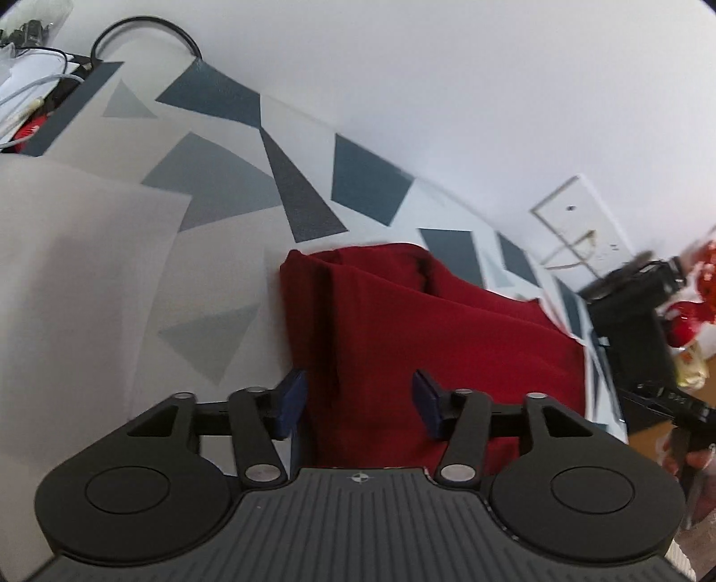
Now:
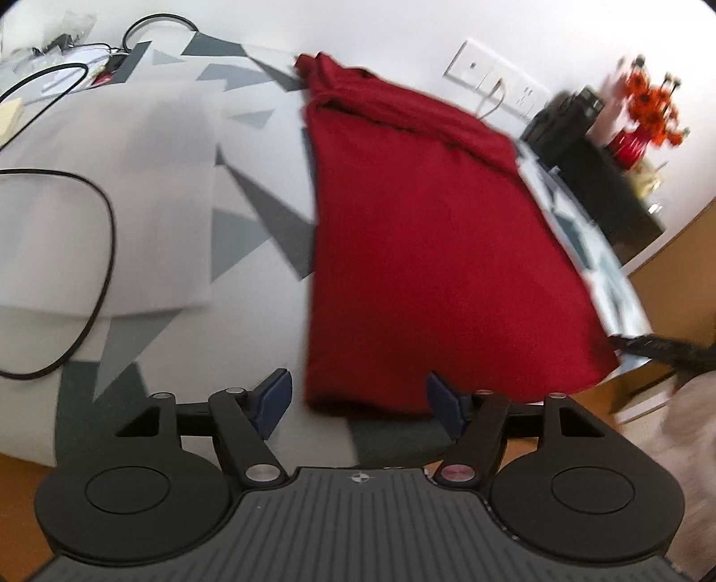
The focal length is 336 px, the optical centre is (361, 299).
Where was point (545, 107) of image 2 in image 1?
[621, 267]
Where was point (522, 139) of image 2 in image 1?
[580, 295]
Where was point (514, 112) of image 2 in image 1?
[590, 269]
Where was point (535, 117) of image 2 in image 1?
[606, 276]
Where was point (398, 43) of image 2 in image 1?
[489, 156]
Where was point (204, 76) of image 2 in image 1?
[160, 171]
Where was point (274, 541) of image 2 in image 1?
on the gripper
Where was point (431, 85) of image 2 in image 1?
[509, 217]
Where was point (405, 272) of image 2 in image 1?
out of view
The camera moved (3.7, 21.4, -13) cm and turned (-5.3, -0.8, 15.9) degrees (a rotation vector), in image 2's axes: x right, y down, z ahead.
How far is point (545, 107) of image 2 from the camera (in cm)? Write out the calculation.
Same point in image 1: (621, 267)
Lens distortion: too large to triangulate
Depth by eye ≈ 62.8 cm
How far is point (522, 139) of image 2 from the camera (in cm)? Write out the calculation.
Same point in image 1: (580, 295)
Lens distortion: too large to triangulate
Depth by eye ≈ 72.0 cm
